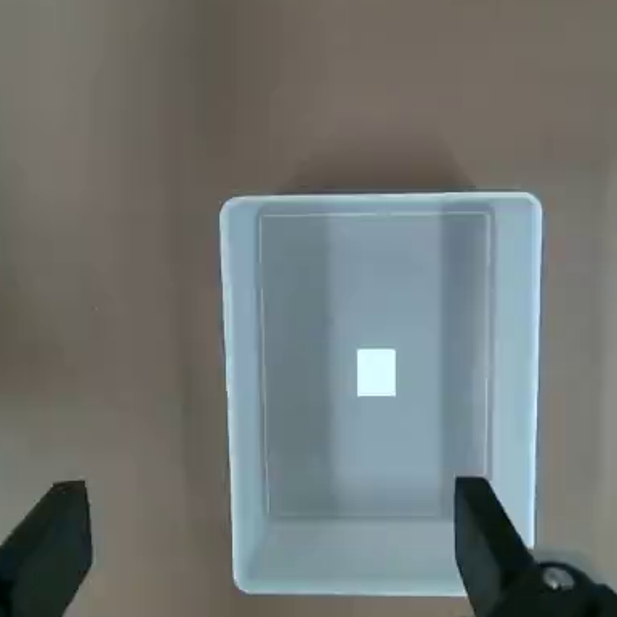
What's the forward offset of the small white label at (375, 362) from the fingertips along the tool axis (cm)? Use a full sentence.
Looking down the gripper's axis, the fingertips are behind the small white label at (375, 362) by 41.5 cm.

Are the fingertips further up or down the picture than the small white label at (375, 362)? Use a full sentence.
The fingertips are further down in the picture.

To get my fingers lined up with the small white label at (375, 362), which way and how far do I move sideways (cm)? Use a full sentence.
The left/right gap between the gripper fingers and the small white label at (375, 362) measures 6.7 cm right.

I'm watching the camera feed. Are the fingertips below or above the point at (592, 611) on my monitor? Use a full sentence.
In the 2D image, the fingertips are above the point at (592, 611).

